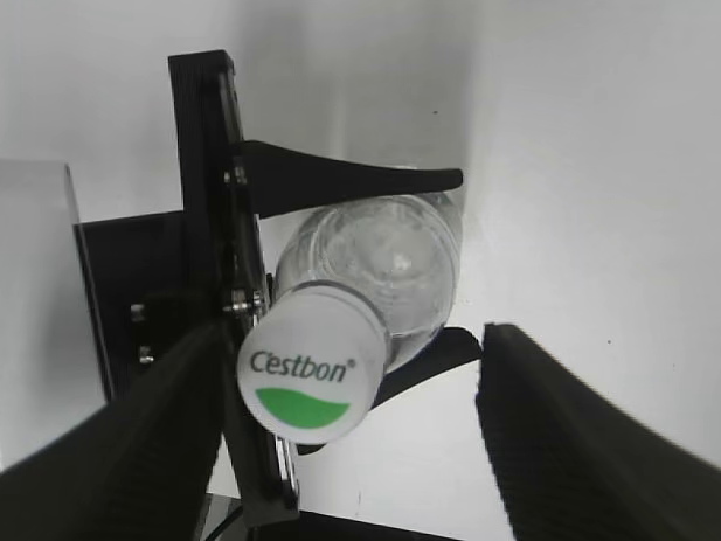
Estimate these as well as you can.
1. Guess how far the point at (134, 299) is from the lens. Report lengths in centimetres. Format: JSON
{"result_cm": 15.7}
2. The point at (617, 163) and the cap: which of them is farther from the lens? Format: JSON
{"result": "point at (617, 163)"}
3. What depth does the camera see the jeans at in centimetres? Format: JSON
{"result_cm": null}
